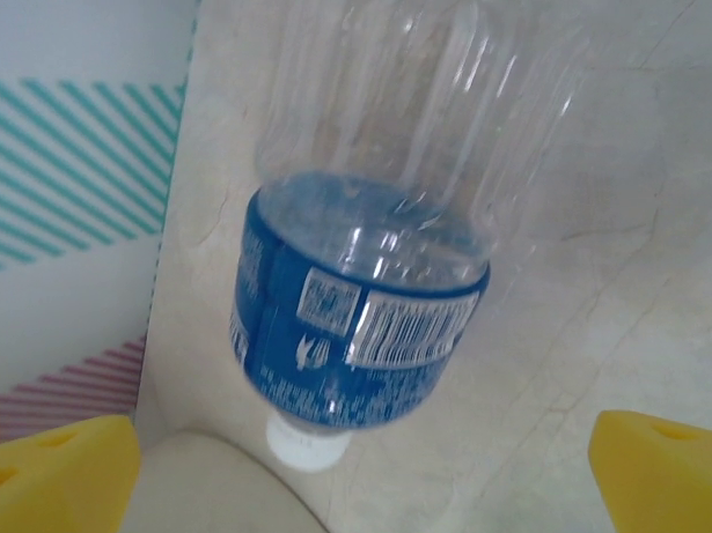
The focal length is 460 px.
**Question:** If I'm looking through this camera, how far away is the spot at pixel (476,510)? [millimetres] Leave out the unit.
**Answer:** 169

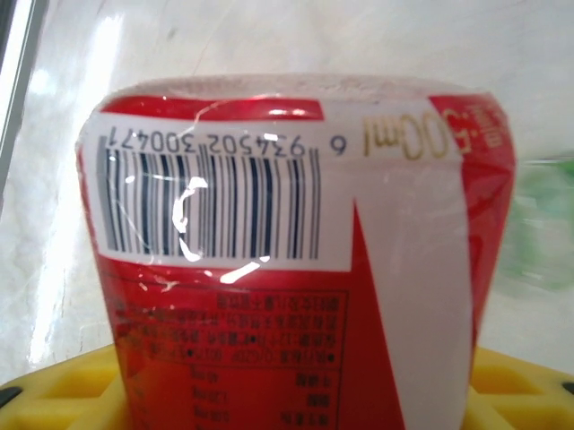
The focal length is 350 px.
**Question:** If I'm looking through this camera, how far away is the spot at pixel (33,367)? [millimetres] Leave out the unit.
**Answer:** 161

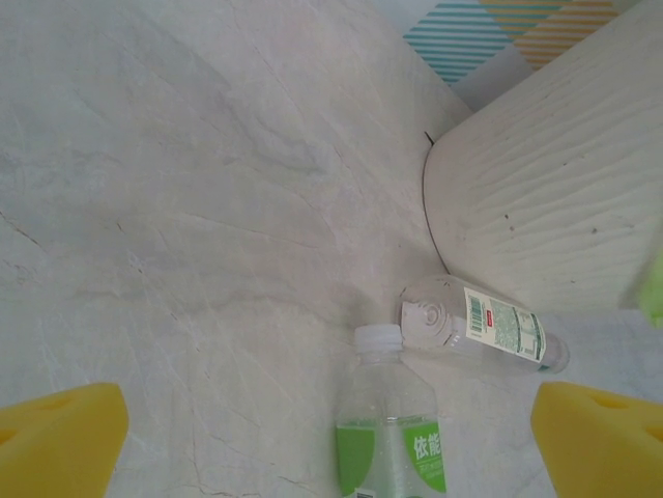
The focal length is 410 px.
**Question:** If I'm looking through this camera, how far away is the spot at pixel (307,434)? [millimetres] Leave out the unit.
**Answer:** 265

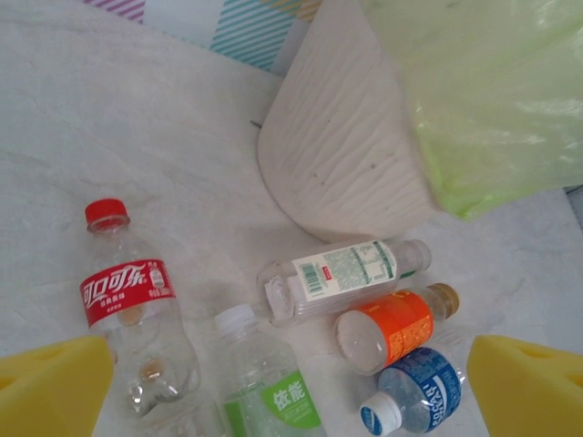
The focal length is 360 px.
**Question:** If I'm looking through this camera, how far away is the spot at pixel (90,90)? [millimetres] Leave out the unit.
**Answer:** 366

